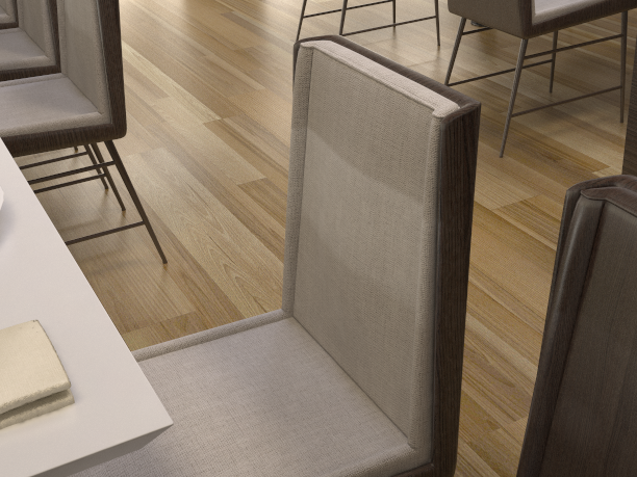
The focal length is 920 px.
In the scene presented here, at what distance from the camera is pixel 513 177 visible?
292 centimetres

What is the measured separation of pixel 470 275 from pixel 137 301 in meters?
0.87

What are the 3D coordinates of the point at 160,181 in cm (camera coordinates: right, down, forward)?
(-52, -19, 302)

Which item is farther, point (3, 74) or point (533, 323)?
point (3, 74)

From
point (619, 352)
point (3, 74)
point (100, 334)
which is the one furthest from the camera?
point (3, 74)

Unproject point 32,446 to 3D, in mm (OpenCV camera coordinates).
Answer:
(-239, 173, 781)

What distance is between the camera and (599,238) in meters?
0.84

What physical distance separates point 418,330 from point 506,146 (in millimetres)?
2134

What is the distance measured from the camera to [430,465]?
1.20 m

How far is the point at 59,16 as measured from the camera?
2488 millimetres

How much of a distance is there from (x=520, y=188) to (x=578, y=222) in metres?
2.05

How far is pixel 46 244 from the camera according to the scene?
3.57 feet

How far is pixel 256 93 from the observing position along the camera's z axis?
372cm

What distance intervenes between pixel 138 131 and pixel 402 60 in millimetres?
1242

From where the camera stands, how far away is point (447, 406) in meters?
1.16

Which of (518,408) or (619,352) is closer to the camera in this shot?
(619,352)

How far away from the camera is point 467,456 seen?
183 cm

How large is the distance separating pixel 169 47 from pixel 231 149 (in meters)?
1.31

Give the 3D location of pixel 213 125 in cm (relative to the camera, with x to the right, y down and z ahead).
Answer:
(-39, -42, 343)

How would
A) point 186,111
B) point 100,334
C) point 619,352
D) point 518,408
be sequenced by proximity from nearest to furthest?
point 619,352
point 100,334
point 518,408
point 186,111

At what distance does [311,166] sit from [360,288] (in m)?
0.21

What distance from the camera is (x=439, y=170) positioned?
1.02 meters

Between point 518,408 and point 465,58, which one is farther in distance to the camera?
point 465,58
